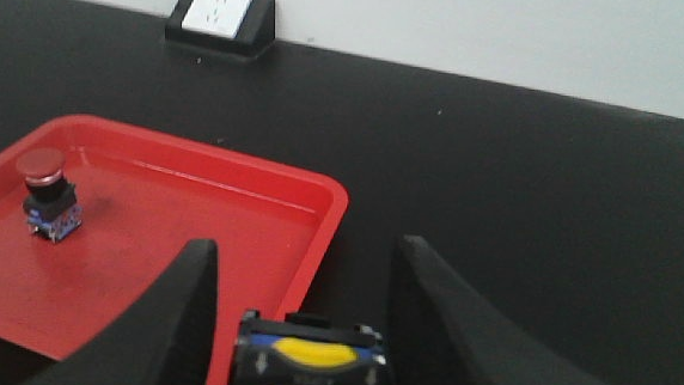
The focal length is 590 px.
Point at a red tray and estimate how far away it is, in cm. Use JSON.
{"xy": [154, 191], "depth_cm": 58.6}
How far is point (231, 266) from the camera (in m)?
0.51
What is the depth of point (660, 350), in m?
0.46
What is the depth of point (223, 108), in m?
0.73
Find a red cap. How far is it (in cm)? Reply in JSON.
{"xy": [40, 165], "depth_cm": 48.4}
